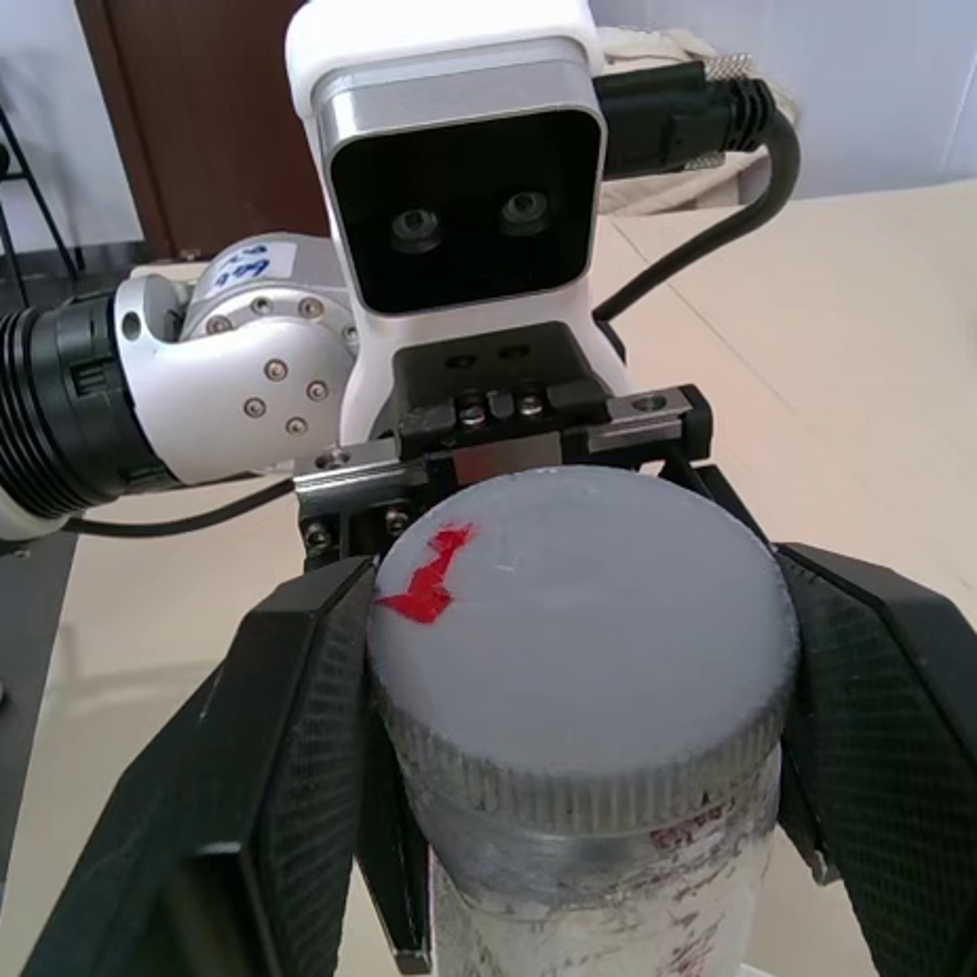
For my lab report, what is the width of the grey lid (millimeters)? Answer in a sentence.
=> I'd say 45 millimeters.
